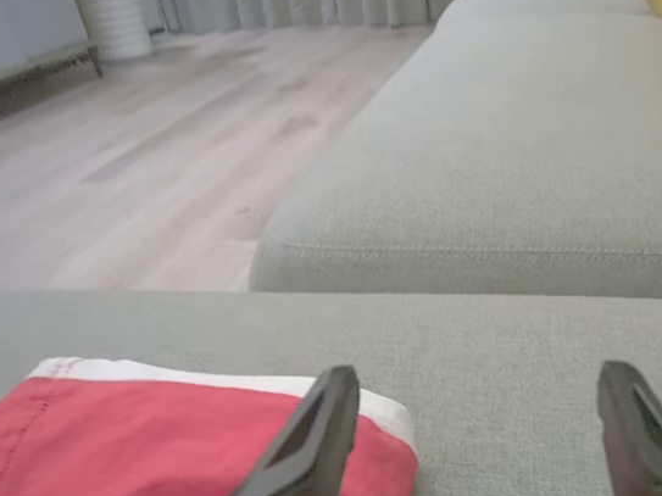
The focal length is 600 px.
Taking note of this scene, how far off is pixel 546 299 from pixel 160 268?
1.075 meters

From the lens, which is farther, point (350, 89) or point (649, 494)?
point (350, 89)

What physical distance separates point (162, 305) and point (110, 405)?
0.212m

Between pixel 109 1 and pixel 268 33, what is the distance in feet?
2.707

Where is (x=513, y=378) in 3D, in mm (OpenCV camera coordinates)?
(94, 67, 298)

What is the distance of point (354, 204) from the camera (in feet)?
1.989

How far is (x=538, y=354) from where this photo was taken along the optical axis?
0.317 meters

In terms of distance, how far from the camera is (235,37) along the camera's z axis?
3.718 m

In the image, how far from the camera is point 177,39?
12.518 ft

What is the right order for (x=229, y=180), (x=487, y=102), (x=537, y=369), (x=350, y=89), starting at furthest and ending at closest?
1. (x=350, y=89)
2. (x=229, y=180)
3. (x=487, y=102)
4. (x=537, y=369)

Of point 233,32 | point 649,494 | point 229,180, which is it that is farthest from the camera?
point 233,32

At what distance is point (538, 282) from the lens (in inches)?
19.87

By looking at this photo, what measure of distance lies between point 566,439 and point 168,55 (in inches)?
136.34

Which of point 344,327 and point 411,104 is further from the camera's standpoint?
point 411,104

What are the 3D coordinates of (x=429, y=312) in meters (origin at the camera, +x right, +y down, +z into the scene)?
(0.062, 0.041, 0.381)

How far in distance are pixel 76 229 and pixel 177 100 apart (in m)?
1.114

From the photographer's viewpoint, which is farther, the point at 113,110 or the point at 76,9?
the point at 76,9

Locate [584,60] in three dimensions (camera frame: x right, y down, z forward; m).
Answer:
(0.388, -0.293, 0.914)

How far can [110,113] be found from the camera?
2.519m

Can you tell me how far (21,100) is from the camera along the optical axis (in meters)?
2.891

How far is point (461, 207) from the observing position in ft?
1.840

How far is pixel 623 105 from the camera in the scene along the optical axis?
703 millimetres

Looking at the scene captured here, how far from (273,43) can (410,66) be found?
2.455 m
